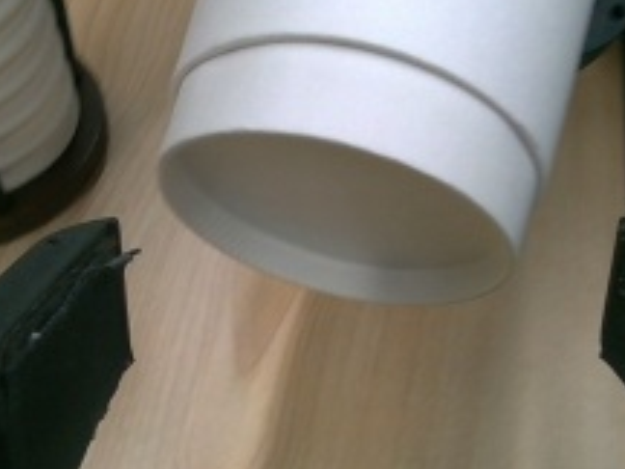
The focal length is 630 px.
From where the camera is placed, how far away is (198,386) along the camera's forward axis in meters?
0.199

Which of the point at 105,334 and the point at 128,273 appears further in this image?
the point at 128,273

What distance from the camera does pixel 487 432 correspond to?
20.1cm

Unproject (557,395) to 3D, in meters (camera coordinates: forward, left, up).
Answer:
(0.210, -0.080, -0.053)

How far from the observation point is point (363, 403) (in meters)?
0.202

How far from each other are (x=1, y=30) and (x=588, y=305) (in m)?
0.213

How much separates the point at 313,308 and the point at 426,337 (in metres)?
0.040

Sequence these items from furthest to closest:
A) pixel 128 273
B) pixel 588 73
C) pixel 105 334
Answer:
pixel 588 73, pixel 128 273, pixel 105 334

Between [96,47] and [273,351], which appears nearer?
[273,351]

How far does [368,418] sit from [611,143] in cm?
16.6

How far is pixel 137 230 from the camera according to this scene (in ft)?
0.744

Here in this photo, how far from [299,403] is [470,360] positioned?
0.196ft

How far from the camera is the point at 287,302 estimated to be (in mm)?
218

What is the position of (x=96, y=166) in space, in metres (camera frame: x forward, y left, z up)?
(0.239, 0.083, 0.026)

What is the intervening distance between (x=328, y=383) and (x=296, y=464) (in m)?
0.027

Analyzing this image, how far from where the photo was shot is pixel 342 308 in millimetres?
218

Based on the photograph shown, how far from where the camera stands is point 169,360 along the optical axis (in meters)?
0.203

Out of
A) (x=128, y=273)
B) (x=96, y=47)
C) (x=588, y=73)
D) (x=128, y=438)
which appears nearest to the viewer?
(x=128, y=438)

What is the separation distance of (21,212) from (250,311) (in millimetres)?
86

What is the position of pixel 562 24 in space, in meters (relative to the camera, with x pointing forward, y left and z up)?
(0.102, -0.041, 0.034)

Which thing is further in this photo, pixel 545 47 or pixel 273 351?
pixel 273 351

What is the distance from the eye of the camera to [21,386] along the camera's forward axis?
67mm

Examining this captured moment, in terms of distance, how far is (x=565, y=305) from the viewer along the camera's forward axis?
0.228 m
